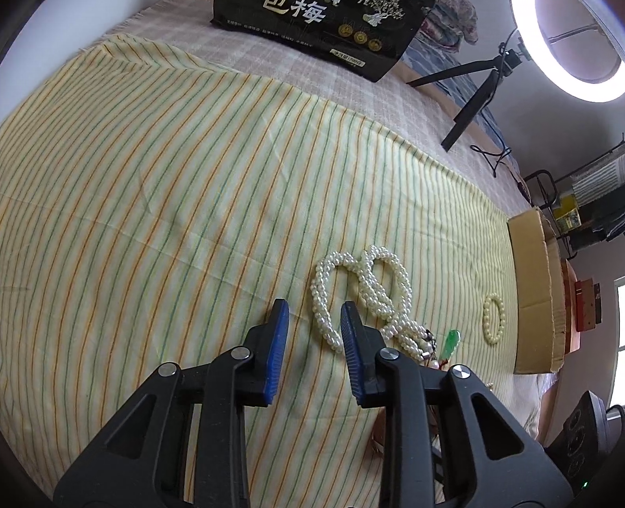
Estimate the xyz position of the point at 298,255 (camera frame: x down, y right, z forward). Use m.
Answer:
(0.001, -0.008, 0.140)

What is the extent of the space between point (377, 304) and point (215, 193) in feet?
0.388

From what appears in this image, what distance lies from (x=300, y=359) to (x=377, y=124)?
0.705 feet

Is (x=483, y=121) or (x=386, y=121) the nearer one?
(x=386, y=121)

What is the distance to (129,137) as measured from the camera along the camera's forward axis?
0.108 metres

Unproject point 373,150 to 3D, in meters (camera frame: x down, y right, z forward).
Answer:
(-0.091, 0.054, 0.195)

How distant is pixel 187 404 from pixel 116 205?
0.108 meters

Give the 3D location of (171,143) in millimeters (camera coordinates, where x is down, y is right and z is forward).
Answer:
(-68, -88, 121)

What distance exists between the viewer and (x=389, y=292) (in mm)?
163

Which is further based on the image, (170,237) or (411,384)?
(170,237)

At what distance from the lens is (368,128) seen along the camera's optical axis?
0.203 m

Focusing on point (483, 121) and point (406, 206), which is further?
point (483, 121)

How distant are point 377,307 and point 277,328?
0.075 metres

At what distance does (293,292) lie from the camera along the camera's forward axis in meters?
0.134

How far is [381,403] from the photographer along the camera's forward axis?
0.218ft

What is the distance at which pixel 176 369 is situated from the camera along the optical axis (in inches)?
2.59

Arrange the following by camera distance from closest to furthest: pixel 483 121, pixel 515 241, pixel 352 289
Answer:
pixel 352 289
pixel 515 241
pixel 483 121

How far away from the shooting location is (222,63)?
15.6cm

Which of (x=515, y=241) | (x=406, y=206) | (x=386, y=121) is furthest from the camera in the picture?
(x=515, y=241)

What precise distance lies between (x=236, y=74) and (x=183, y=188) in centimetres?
11.8

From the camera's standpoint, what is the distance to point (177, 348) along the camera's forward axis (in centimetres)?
10.0

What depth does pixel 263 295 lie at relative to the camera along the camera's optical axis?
12.6 cm

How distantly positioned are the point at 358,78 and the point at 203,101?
0.198m
